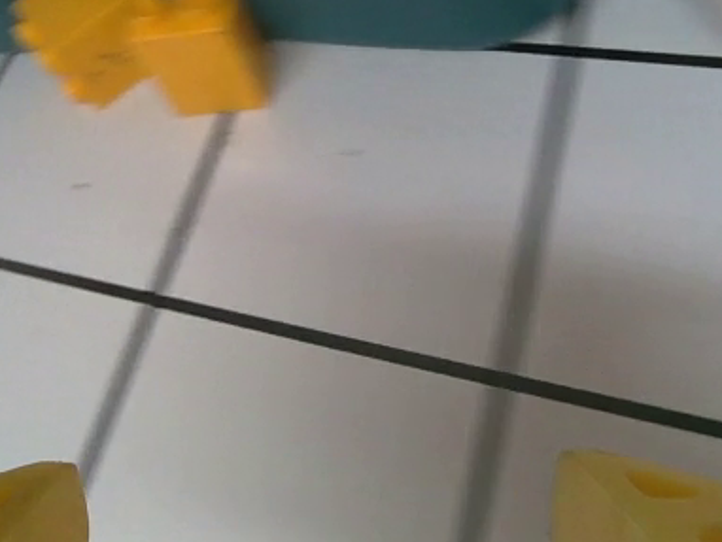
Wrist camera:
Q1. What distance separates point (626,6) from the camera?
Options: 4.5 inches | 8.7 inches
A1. 8.7 inches

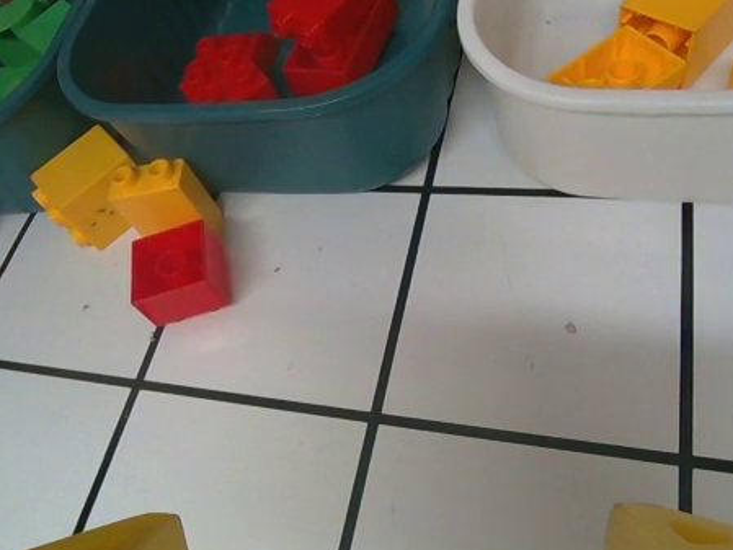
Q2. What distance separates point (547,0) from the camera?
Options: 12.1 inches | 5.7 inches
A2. 12.1 inches

